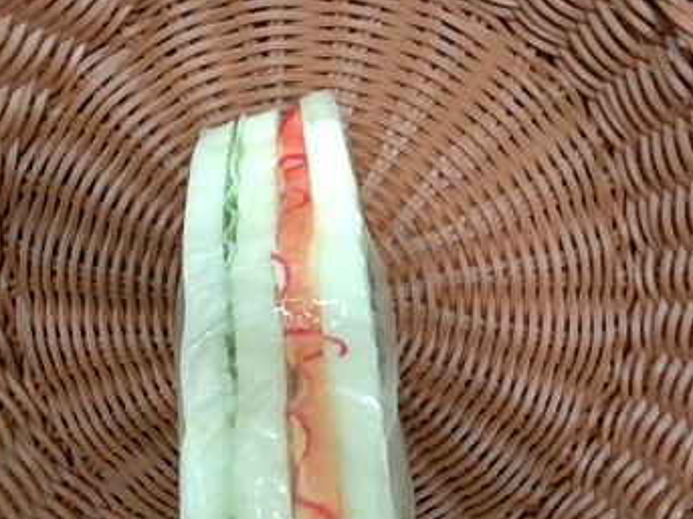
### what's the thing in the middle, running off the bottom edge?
It's a wrapped sandwich, or a replica of one.

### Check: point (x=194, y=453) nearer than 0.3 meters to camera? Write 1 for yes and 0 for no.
1

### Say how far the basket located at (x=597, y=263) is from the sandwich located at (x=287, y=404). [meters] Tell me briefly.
Looks like 0.13 meters.

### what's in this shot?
A plastic-wrapped sandwich, or a model of one, on white bread with green and orange-red filling, lying in a brown wicker basket.

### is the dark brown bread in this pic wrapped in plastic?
The bread is white rather than dark brown, and yes, it's in clear plastic wrap.

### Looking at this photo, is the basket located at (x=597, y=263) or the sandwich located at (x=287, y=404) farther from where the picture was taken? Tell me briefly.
The basket sits farther back.

